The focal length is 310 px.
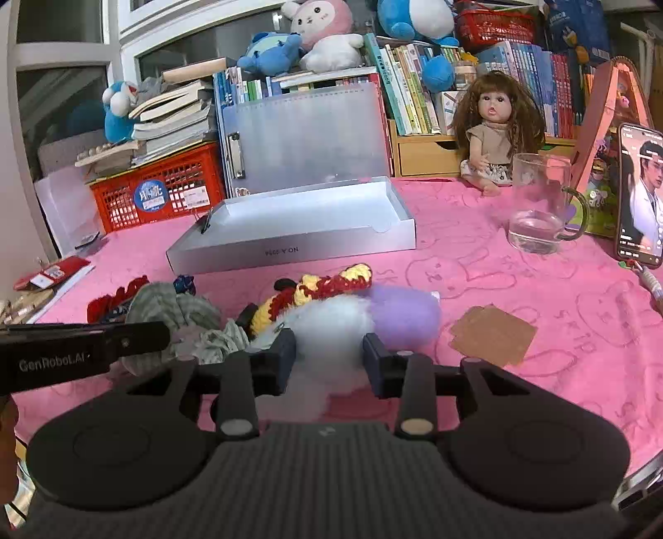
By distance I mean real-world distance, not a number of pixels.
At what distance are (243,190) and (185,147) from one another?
0.522 ft

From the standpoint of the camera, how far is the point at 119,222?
66.4cm

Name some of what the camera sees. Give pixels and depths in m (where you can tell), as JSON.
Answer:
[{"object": "glass mug", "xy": [539, 207]}, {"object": "propped phone", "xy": [640, 195]}, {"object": "brown card", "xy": [493, 336], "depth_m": 0.199}, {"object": "red-yellow crocheted band", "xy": [323, 286]}]

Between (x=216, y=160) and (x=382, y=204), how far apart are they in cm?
37.2

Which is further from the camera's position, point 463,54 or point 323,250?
point 463,54

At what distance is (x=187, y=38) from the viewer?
0.676m

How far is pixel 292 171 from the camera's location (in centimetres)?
60.9

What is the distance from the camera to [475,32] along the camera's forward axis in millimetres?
506

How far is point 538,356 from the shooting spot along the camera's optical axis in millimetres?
172

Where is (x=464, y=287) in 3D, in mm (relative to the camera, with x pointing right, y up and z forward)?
(121, -20, 257)

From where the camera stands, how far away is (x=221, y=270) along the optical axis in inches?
13.92

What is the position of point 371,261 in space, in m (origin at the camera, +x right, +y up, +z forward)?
(0.045, 0.004, 0.324)

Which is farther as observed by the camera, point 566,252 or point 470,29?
point 470,29

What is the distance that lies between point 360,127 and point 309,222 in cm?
26.2

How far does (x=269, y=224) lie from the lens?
466mm

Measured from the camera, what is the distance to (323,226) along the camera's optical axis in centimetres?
42.5

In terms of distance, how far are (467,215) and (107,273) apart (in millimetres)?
569
